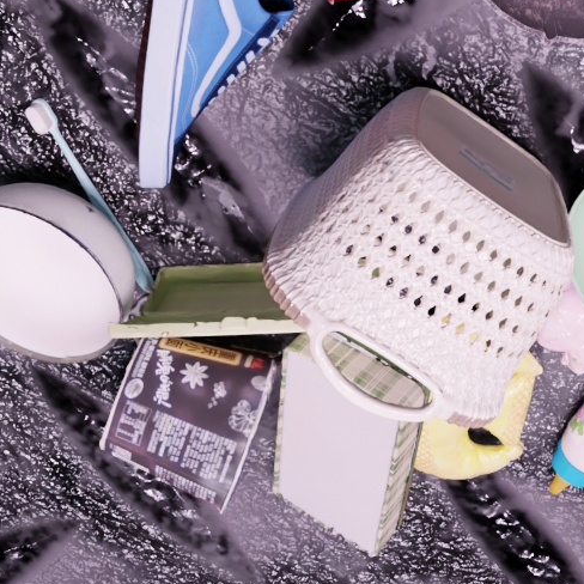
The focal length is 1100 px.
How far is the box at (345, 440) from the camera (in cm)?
89.4
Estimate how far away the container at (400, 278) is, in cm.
73.6
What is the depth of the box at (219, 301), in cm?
83.1
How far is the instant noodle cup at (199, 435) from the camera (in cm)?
87.7
